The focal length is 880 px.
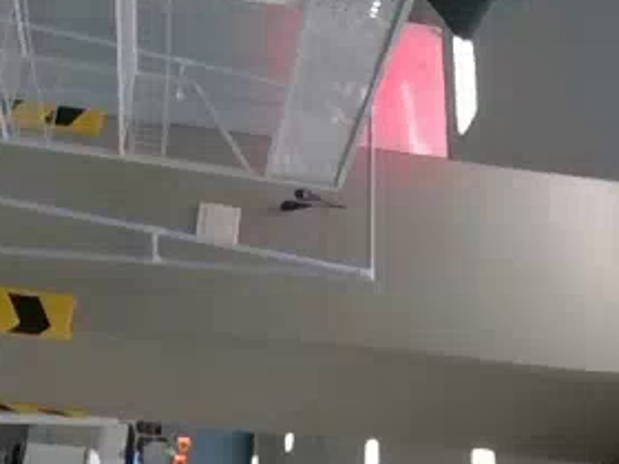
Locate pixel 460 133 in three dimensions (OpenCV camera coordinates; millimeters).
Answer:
(951, -610, 5653)

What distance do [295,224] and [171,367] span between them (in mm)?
556

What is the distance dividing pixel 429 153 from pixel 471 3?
61.9cm

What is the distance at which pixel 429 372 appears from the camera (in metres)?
2.517

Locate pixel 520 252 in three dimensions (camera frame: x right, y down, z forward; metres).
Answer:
(0.626, 0.067, 2.628)

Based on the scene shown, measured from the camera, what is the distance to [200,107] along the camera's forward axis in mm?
2686

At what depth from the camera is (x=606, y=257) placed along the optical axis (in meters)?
2.667

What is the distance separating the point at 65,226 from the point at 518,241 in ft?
4.350

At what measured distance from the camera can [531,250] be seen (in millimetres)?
2638

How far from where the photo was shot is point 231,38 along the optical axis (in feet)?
9.184

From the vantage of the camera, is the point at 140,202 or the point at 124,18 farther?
the point at 140,202

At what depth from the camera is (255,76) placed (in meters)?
2.597

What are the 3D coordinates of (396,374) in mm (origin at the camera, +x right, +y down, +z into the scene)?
(253, 419, 2523)

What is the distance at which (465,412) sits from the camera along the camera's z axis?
2774 millimetres

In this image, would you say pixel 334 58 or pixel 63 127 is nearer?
pixel 334 58

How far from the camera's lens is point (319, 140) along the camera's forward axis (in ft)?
6.613

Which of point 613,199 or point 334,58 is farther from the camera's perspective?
point 613,199

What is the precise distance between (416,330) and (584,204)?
0.730 metres

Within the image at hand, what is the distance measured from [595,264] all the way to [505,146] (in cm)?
222.3

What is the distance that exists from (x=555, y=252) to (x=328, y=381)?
0.783 m

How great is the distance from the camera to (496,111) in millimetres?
5038
